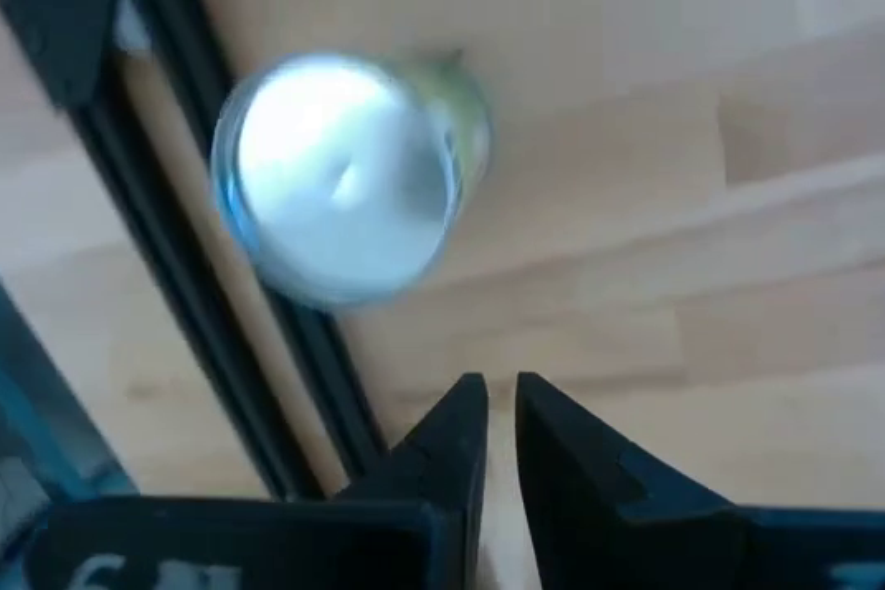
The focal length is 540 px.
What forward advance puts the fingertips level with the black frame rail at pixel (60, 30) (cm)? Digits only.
14.0
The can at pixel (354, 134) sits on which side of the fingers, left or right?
left
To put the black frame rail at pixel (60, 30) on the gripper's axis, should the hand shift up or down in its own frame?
up
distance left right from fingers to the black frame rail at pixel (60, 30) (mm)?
167 left
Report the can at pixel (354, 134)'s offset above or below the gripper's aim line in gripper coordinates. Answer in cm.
4.9 up
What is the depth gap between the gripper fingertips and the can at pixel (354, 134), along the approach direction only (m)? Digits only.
0.044
